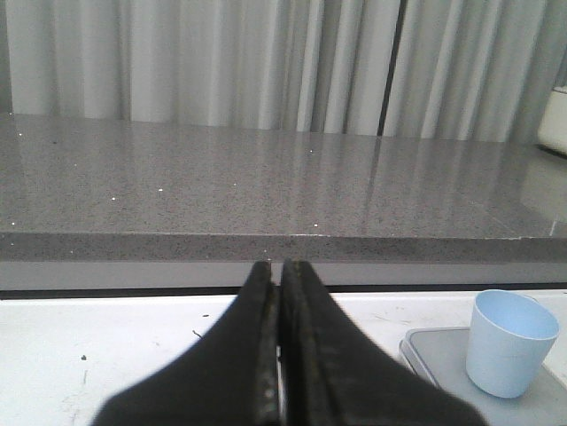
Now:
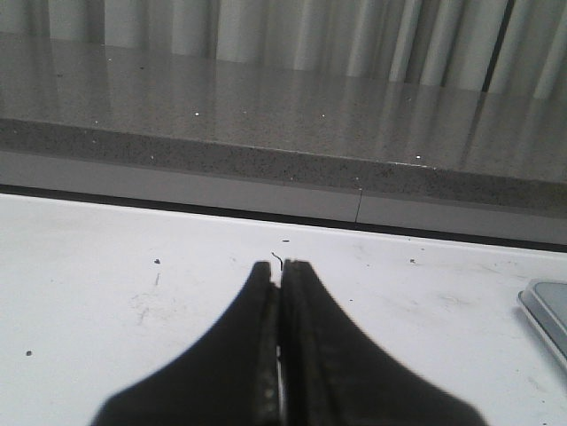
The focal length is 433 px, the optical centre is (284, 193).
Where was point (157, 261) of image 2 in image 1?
[83, 357]
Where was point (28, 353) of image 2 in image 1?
out of view
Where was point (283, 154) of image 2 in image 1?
[197, 237]
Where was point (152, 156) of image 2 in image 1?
[72, 251]
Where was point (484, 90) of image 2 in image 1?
[379, 134]
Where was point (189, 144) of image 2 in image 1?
[107, 237]
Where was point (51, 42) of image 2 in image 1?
out of view
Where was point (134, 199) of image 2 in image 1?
[56, 290]
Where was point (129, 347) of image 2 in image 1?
out of view
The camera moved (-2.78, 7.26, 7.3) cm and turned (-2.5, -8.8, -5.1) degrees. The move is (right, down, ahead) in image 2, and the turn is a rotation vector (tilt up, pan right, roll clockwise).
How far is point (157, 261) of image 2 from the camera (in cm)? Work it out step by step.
Same point in image 1: (83, 357)
Lens distortion: small
With the camera's turn undone = (83, 357) rotated by (2.5, 8.8, 5.1) degrees = (149, 313)
Parallax in y = 313 - 261 = 52 px
Pixels from centre = 313 - 193 = 120 px
Depth = (focal length * move down - pixels from centre * move ahead) / parallax = (433 * 7.26 - 120 * 7.3) / 52 = (3143.58 - 876) / 52 = 2267.58 / 52 = 43.6 cm
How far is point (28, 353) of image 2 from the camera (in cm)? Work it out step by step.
Same point in image 1: out of view, so can't triangulate
Depth by eye ~ 31.9 cm
